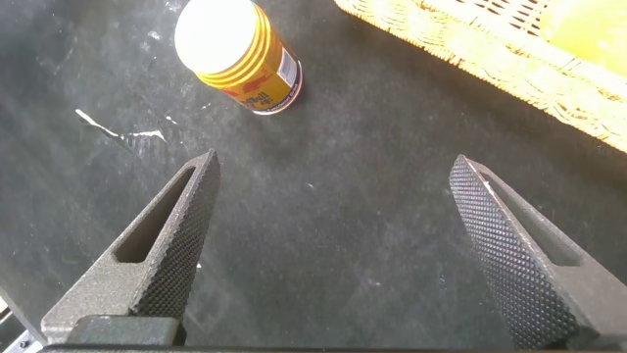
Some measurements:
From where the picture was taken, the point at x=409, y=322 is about 241 mm away.
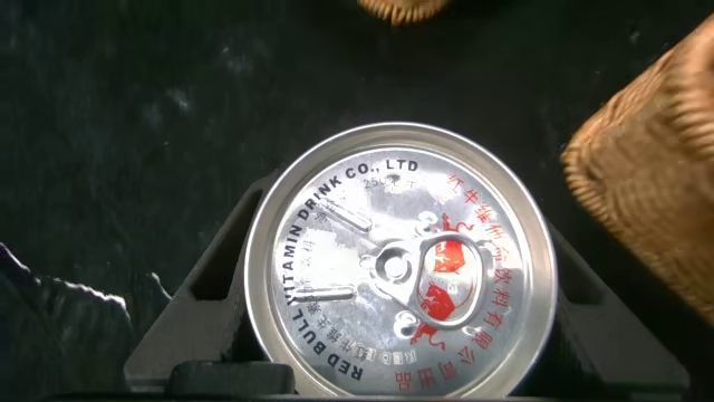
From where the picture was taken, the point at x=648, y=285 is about 149 mm away.
